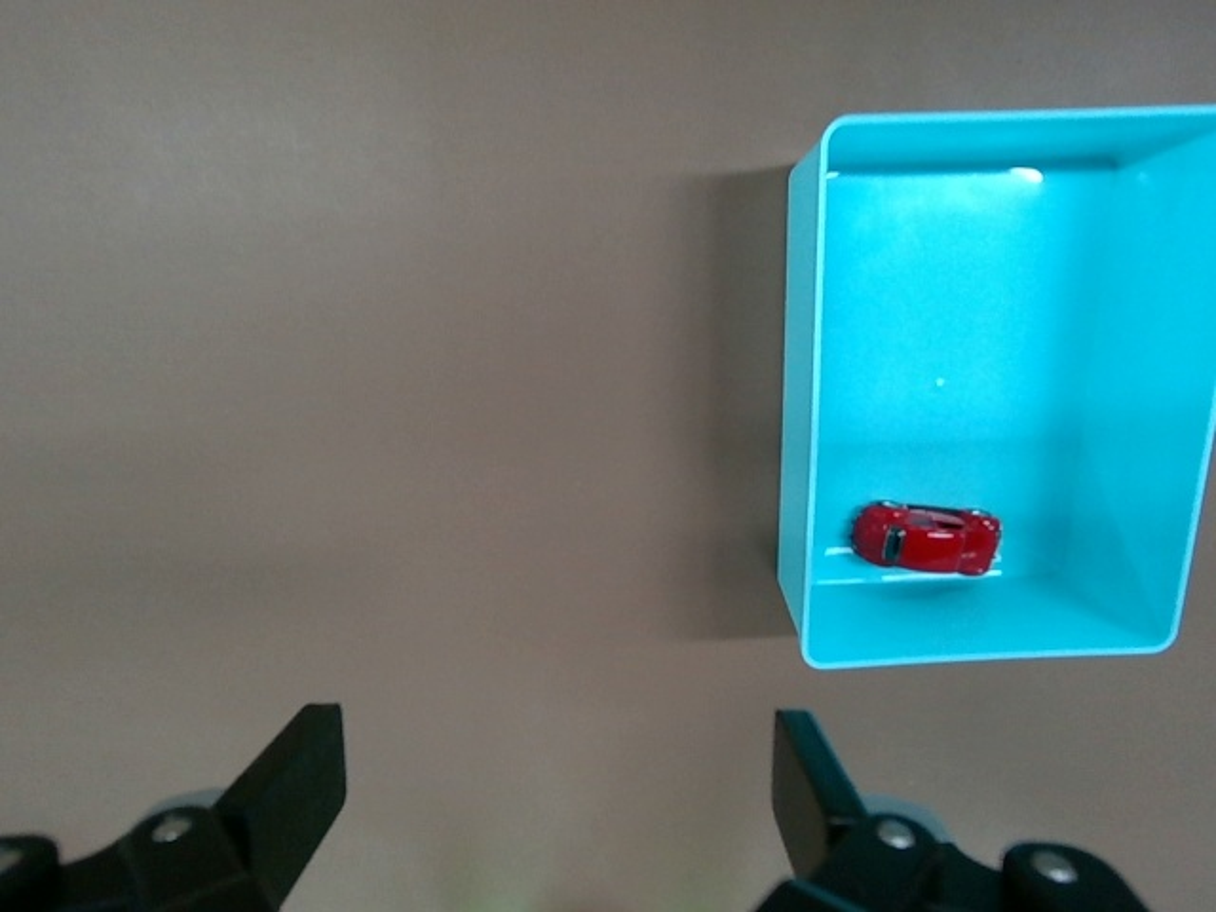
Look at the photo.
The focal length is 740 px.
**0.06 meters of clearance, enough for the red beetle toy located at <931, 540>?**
Yes.

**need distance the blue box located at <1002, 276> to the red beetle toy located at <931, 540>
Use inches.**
Roughly 7.3 inches.

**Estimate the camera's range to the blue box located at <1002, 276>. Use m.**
Roughly 0.496 meters.

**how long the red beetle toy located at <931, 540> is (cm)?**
Roughly 9.2 centimeters.

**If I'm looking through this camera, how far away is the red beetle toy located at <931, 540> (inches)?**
Roughly 19.2 inches.

